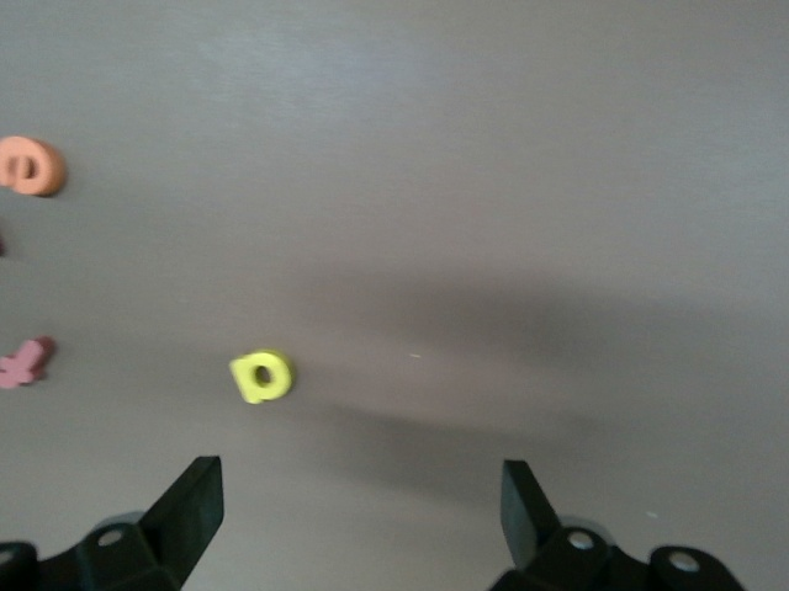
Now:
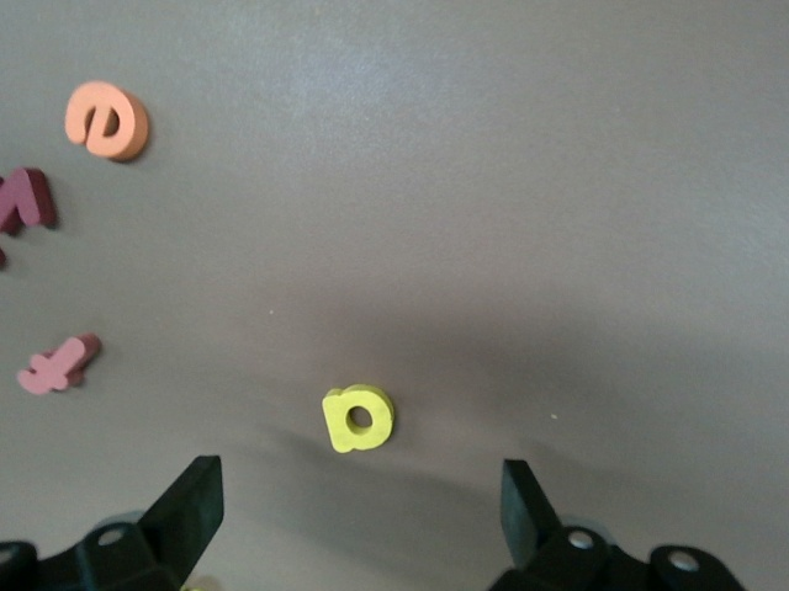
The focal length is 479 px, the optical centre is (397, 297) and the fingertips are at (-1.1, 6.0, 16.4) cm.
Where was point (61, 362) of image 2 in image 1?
[23, 361]
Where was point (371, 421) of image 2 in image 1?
[273, 376]
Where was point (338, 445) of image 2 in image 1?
[249, 398]
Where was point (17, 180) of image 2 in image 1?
out of view
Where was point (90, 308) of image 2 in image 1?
[40, 315]
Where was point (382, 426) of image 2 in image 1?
[282, 379]
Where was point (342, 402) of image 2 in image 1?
[246, 363]
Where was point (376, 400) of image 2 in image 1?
[275, 360]
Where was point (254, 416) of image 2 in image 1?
[183, 384]
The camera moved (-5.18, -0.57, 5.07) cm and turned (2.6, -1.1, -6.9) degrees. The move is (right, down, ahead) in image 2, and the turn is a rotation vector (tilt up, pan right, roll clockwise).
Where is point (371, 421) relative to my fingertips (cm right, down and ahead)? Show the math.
In image 1: (273, 376)
Lens distortion: small
Without the rotation = (273, 376) rotated by (-2.6, 1.1, 6.9) degrees = (272, 383)
Shift in x = 272 − 371 = -99 px
Pixels from centre = 272 − 397 = -125 px
Depth = (focal length × move right − pixels from centre × move ahead) ÷ shift = (479 × (-5.18) − (-125) × 5.07) ÷ (-99) = (-2481.22 − (-633.75)) ÷ (-99) = -1847.47 ÷ (-99) = 18.7 cm
Right of the camera = (x − centre x) × depth ÷ focal length = (371 − 397) × 18.7 ÷ 479 = -1.0 cm
Down from the camera = (y − centre y) × depth ÷ focal length = (421 − 297) × 18.7 ÷ 479 = 4.8 cm
Offset = (right, down, depth) − fingertips = (-1.0, 4.8, 18.7) − (-1.1, 6.0, 16.4) = (0.1, -1.2, 2.3) cm
Would the fingertips close on that exact spot? no
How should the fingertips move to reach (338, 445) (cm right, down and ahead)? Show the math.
In image 1: (249, 398)
Lens distortion: small
Without the rotation = (249, 398) rotated by (-2.6, 1.1, 6.9) degrees = (245, 402)
Shift in x = 245 − 338 = -93 px
Pixels from centre = 245 − 397 = -152 px
Depth = (focal length × move right − pixels from centre × move ahead) ÷ shift = (479 × (-5.18) − (-152) × 5.07) ÷ (-93) = (-2481.22 − (-770.64)) ÷ (-93) = -1710.58 ÷ (-93) = 18.4 cm
Right of the camera = (x − centre x) × depth ÷ focal length = (338 − 397) × 18.4 ÷ 479 = -2.3 cm
Down from the camera = (y − centre y) × depth ÷ focal length = (445 − 297) × 18.4 ÷ 479 = 5.7 cm
Offset = (right, down, depth) − fingertips = (-2.3, 5.7, 18.4) − (-1.1, 6.0, 16.4) = (-1.2, -0.3, 2.0) cm
Would the fingertips close on that exact spot? no
